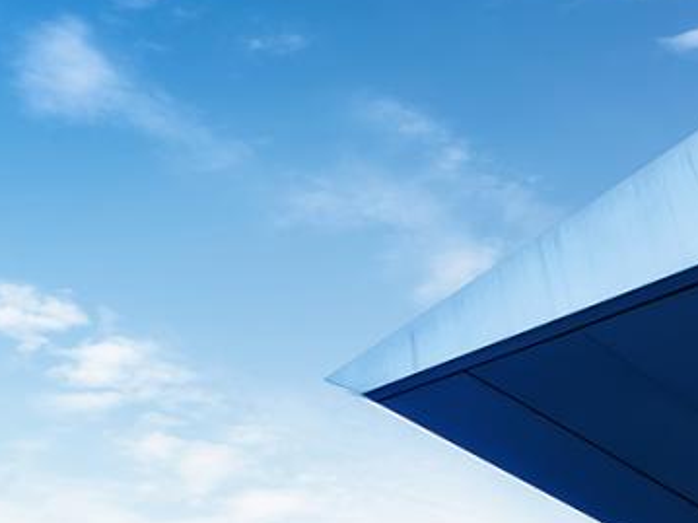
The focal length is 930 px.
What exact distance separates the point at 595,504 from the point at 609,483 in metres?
0.56

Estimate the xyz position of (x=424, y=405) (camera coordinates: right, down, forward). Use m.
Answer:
(0.59, 1.16, 7.54)

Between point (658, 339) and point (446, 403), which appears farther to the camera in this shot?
point (446, 403)

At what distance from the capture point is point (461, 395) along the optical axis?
7288mm

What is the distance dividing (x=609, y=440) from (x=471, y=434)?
42.5 inches

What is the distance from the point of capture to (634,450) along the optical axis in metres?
7.51

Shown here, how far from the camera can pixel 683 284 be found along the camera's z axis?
5673 mm

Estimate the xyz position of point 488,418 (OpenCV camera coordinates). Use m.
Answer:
(1.08, 1.25, 7.47)

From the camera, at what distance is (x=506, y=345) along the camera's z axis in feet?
21.4

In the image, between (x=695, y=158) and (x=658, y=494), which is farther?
(x=658, y=494)

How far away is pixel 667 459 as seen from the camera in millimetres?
7605

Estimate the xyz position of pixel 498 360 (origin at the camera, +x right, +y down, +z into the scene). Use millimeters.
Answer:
(1045, 705, 6724)

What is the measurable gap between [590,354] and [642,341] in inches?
14.2

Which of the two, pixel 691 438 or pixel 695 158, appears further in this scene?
pixel 691 438

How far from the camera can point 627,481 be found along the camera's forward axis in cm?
803

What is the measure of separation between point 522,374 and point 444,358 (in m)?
0.56

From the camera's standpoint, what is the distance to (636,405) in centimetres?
696

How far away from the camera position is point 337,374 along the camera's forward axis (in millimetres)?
7806

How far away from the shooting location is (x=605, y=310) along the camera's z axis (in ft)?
19.7

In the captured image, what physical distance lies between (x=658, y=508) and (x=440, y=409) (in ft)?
7.83

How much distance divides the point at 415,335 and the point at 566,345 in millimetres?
1318
